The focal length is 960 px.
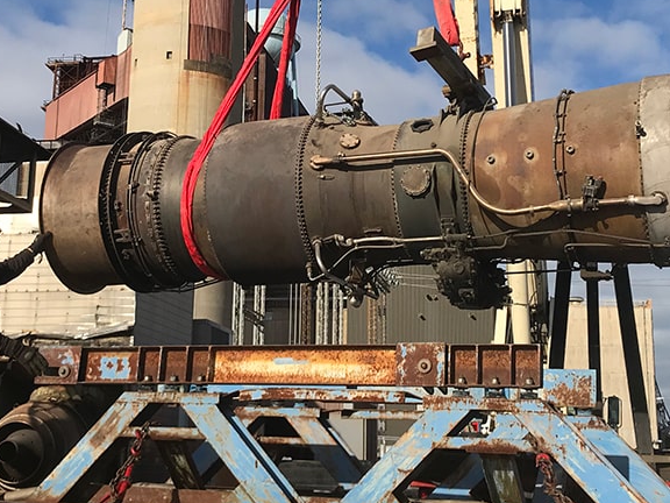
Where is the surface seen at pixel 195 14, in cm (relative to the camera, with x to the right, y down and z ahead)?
(-324, -552, 2213)

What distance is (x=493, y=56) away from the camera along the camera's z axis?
1426 cm

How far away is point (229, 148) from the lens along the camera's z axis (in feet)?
19.8

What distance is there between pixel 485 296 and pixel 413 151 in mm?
1023

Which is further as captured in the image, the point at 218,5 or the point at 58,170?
the point at 218,5

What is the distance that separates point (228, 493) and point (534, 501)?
1.64 metres

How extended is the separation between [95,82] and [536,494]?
3083 cm

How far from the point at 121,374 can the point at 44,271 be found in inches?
523

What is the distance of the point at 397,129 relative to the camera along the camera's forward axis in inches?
228

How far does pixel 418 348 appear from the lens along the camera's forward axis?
473cm

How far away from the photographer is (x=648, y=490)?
4362 millimetres

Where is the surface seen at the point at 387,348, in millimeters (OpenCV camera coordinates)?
(262, 481, 4784)

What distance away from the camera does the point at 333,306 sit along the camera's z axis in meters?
23.1

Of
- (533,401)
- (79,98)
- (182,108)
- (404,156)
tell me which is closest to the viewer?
(533,401)

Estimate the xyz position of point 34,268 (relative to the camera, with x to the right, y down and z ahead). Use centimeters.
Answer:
(-560, 31, 1783)

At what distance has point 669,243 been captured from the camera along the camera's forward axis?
16.7ft

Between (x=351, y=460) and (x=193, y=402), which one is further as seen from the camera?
(x=351, y=460)

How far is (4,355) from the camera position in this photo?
5403mm

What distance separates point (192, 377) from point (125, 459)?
1.09 m

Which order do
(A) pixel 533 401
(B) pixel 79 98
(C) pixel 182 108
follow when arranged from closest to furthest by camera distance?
(A) pixel 533 401 < (C) pixel 182 108 < (B) pixel 79 98

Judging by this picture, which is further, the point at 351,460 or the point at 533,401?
the point at 351,460

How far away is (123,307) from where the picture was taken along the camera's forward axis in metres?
17.5

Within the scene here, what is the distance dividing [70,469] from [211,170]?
6.42 ft
